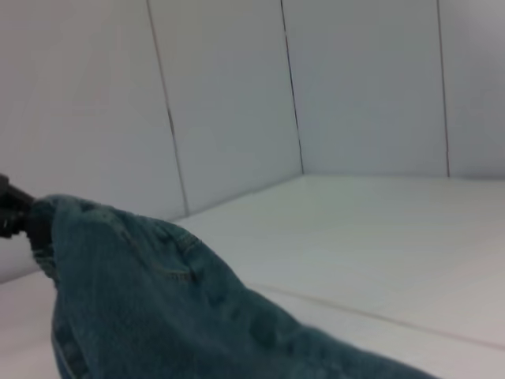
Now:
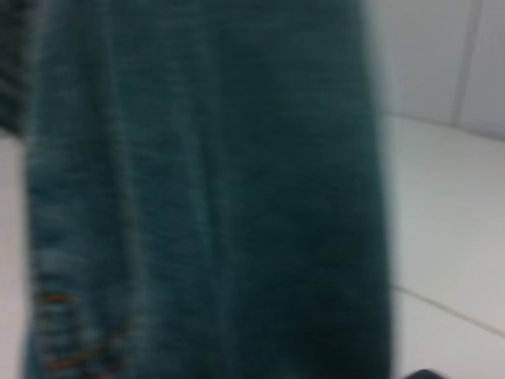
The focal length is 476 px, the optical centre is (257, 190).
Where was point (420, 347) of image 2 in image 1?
[390, 350]
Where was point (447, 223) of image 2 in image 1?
[428, 256]
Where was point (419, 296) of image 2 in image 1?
[395, 315]
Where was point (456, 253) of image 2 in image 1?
[431, 278]
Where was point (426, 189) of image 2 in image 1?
[414, 232]
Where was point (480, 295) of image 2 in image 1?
[445, 306]
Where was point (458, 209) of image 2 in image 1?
[439, 243]
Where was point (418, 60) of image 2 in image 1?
[398, 124]
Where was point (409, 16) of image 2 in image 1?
[380, 91]
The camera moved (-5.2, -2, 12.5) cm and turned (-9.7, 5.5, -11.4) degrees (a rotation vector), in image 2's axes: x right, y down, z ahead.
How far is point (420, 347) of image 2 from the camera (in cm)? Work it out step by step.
In image 1: (390, 350)
Lens distortion: small
Corrected for the turn = (390, 350) rotated by (9.7, -5.5, 11.4) degrees = (313, 280)
Parallax in x = 313 - 420 = -107 px
Pixels from centre = 313 - 257 = 56 px
Depth = (focal length × move right - pixels from centre × move ahead) / parallax = (476 × (-5.2) - 56 × 12.5) / (-107) = (-2475.2 - 700) / (-107) = -3175.2 / (-107) = 29.7 cm
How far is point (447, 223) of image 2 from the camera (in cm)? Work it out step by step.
In image 1: (428, 256)
Lens distortion: small
Corrected for the turn = (428, 256) rotated by (9.7, -5.5, 11.4) degrees = (368, 201)
Parallax in x = 368 - 447 = -79 px
Pixels from centre = 368 - 257 = 111 px
Depth = (focal length × move right - pixels from centre × move ahead) / parallax = (476 × (-5.2) - 111 × 12.5) / (-79) = (-2475.2 - 1387.5) / (-79) = -3862.7 / (-79) = 48.9 cm
